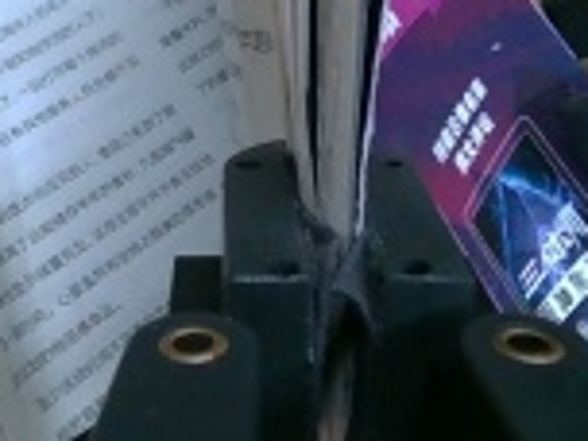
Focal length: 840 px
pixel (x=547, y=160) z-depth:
21.6 centimetres
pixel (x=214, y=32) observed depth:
21.8 centimetres
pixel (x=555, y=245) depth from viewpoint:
21.2 centimetres
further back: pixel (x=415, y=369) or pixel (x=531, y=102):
pixel (x=531, y=102)
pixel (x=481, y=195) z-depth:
20.6 centimetres
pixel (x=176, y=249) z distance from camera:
19.5 centimetres
